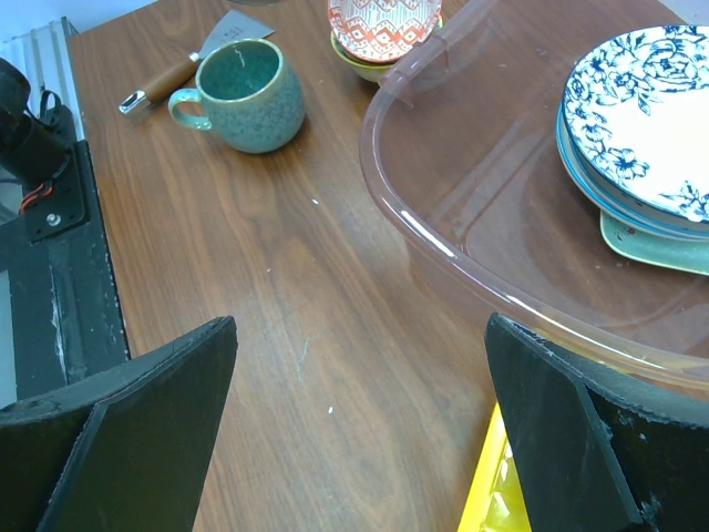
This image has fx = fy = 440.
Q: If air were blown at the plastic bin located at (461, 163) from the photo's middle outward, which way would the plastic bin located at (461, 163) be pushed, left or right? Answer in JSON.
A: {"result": "right"}
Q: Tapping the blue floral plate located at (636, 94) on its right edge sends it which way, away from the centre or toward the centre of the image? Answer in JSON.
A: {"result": "toward the centre"}
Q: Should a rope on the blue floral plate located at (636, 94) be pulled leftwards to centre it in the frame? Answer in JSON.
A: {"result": "yes"}
